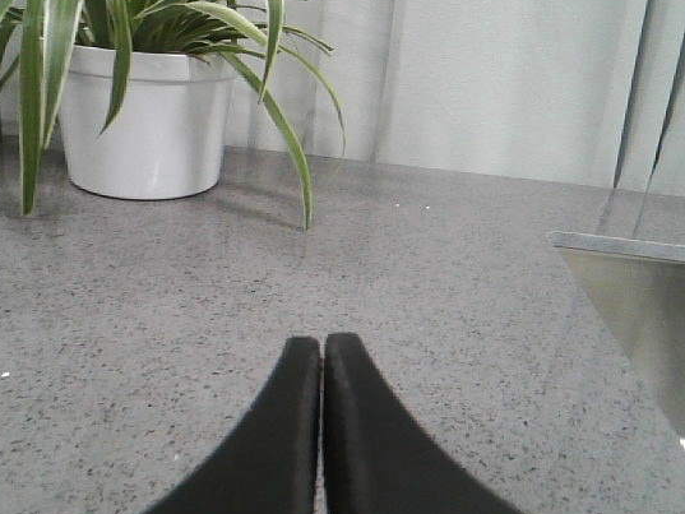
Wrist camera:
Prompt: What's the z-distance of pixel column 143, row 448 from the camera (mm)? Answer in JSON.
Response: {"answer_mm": 277}

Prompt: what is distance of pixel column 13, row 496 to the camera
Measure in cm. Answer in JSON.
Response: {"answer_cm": 24.5}

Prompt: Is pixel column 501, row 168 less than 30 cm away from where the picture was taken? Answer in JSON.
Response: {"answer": false}

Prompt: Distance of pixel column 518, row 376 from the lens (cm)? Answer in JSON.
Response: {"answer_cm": 36.2}

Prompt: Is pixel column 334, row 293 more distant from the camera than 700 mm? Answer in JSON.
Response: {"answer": false}

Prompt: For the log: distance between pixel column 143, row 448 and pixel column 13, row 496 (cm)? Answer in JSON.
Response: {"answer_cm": 5.2}

